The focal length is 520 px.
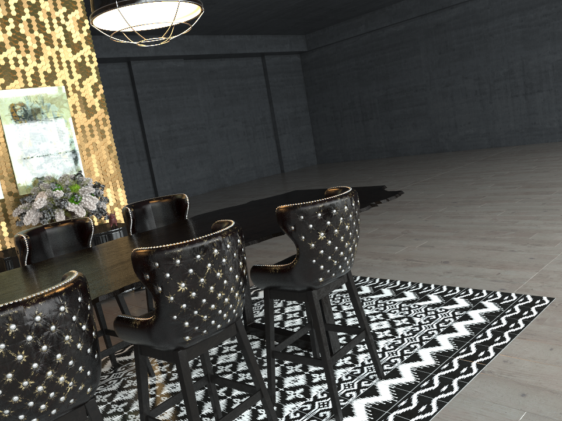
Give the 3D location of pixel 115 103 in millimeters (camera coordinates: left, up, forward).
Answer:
(4240, 2749, 13232)

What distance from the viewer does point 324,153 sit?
17875 mm

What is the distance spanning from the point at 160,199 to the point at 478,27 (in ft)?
39.2

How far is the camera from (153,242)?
3028 mm

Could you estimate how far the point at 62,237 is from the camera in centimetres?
340

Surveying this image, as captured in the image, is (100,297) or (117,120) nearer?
(100,297)

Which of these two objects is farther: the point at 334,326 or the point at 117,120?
the point at 117,120

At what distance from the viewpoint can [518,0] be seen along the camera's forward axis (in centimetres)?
1239

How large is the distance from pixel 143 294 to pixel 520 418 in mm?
3958

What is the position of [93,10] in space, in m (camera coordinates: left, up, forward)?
(0.98, 1.04, 2.68)

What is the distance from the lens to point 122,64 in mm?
13363

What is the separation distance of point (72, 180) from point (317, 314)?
353 cm

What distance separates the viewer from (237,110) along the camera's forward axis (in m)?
16.0

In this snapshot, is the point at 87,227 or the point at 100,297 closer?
the point at 100,297

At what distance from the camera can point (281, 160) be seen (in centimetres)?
1709

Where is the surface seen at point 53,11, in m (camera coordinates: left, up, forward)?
(2.46, 2.15, 5.57)

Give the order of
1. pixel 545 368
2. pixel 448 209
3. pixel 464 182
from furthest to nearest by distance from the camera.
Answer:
pixel 464 182 > pixel 448 209 > pixel 545 368

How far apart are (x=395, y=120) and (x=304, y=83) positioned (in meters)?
3.81

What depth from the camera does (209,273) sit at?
1973 mm

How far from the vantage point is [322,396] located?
280cm

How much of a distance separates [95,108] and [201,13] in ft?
11.2

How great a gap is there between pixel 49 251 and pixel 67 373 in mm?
1950

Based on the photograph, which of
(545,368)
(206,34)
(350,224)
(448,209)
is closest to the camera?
(350,224)
